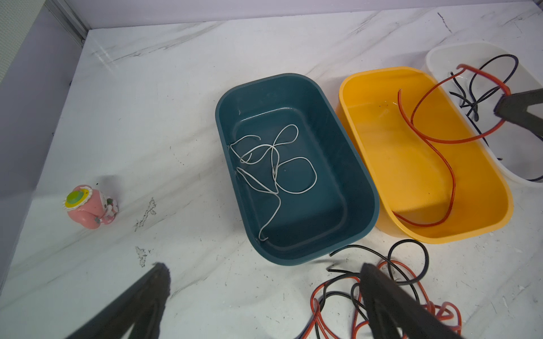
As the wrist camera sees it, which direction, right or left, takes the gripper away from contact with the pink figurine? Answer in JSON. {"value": "right"}
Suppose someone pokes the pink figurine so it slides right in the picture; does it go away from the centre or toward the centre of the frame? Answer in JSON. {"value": "toward the centre"}
